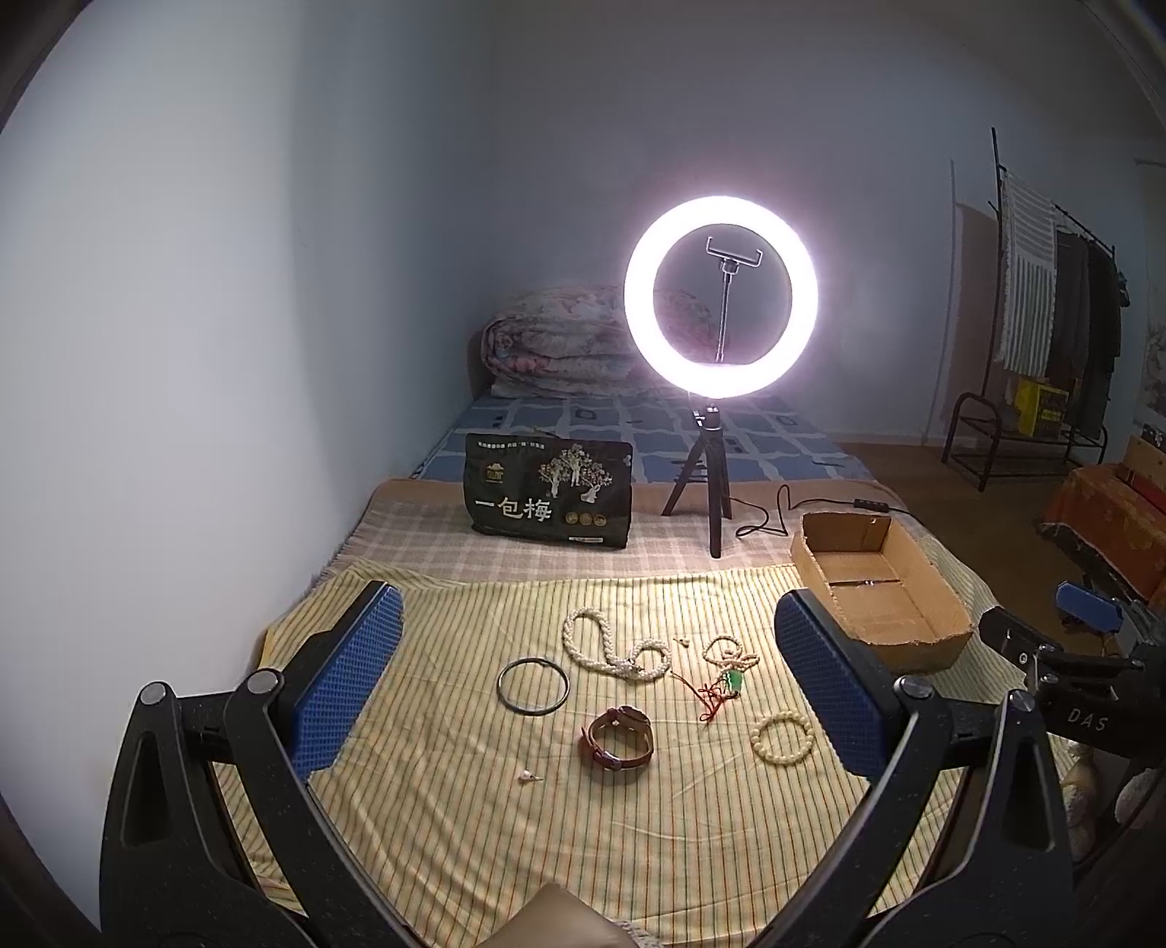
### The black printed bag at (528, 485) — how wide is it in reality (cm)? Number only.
14.2

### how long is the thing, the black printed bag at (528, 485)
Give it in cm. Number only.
23.7

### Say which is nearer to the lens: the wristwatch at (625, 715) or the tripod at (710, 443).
wristwatch

